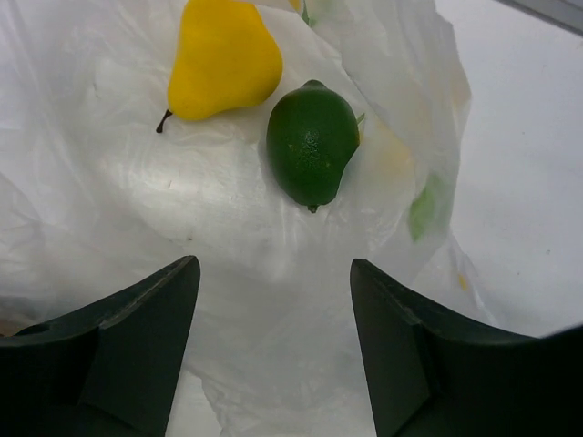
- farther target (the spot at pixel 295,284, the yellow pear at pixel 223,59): The spot at pixel 295,284.
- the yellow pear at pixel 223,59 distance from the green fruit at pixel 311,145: 0.077 m.
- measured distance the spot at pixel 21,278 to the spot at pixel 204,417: 0.170 m.
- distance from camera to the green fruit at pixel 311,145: 0.230 m.
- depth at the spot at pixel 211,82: 0.230 m.
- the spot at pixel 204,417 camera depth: 0.276 m.
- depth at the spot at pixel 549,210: 0.347 m.
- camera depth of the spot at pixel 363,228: 0.308 m.
